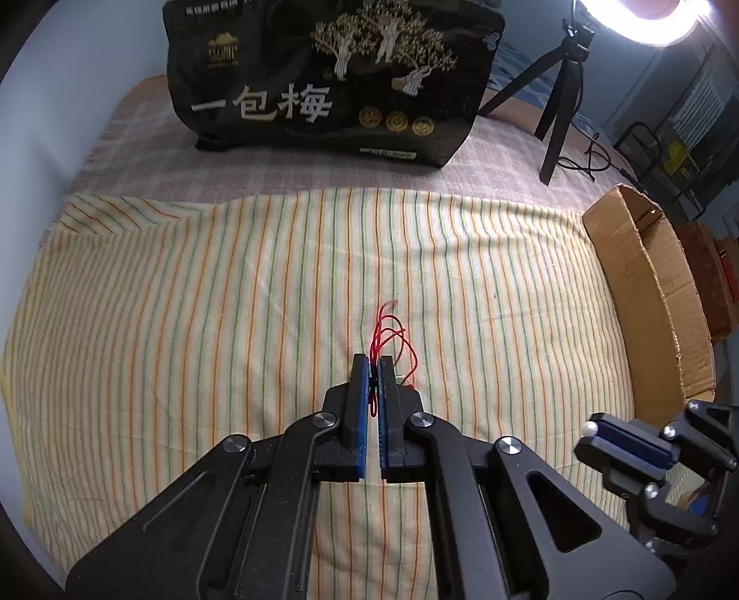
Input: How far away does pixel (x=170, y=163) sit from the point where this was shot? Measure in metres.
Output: 0.19 m.
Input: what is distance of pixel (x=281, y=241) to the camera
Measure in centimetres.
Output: 17 cm.
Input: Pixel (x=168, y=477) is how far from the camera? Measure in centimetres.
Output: 10 cm.
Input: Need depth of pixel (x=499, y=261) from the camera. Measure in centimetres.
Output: 20 cm.
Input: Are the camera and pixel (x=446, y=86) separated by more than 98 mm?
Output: Yes.
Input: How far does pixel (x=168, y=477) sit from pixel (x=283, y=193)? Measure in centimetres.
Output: 20 cm.
